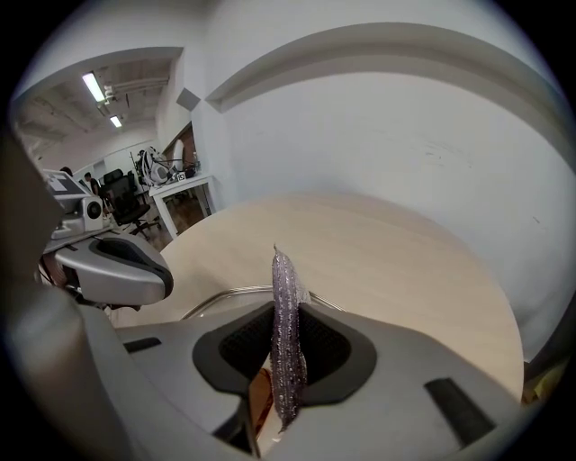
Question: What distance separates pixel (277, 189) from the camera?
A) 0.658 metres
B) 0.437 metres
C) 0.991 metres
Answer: C)

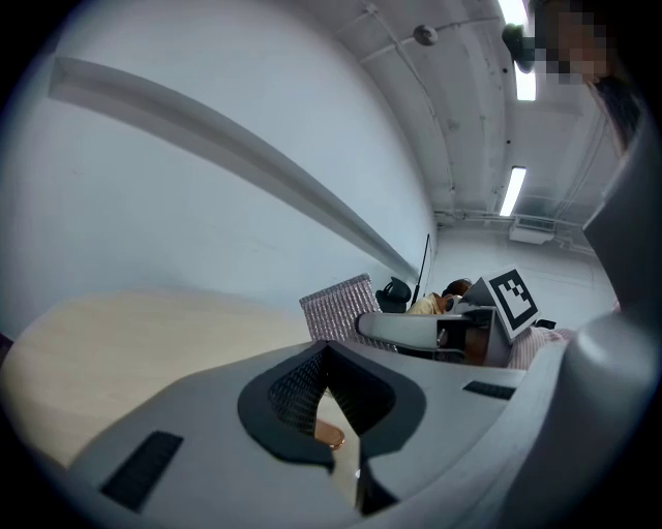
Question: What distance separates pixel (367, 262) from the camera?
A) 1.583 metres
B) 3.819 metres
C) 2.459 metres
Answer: A)

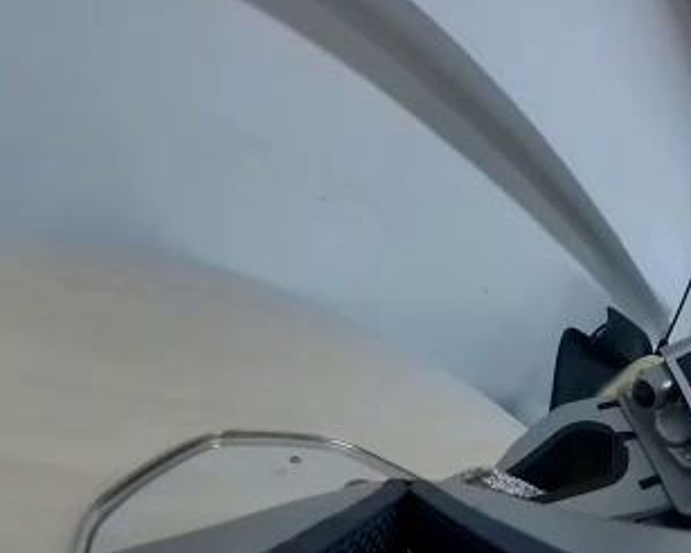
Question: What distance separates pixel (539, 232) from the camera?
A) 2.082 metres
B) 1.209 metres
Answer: B)

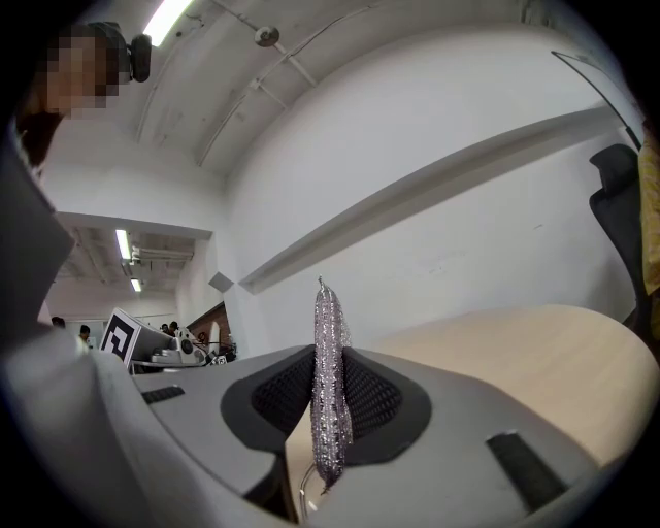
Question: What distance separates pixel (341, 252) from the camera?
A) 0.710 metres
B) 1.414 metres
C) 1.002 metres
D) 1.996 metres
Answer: C)

